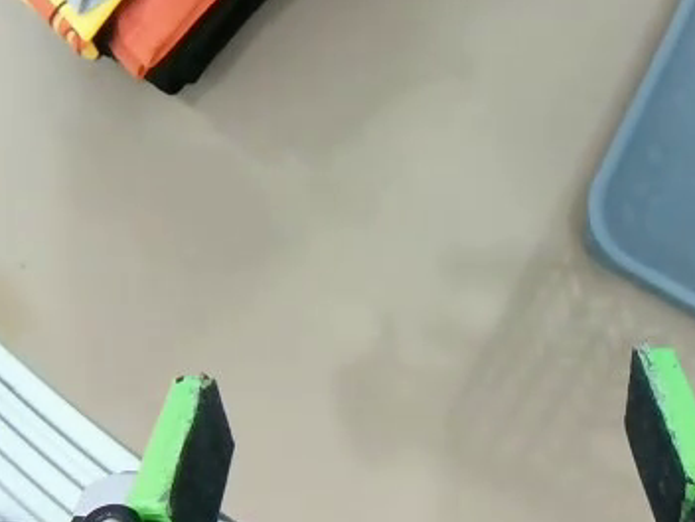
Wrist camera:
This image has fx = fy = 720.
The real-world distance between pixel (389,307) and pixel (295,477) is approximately 10.9cm.
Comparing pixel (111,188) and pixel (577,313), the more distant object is pixel (111,188).
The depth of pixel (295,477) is 38.6cm.
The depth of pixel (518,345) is 36.4cm.
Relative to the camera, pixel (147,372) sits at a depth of 40.6cm.
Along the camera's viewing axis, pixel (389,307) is 37.9cm out.
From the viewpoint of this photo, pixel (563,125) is 36.4cm away.
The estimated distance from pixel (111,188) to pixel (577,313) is 27.5cm.
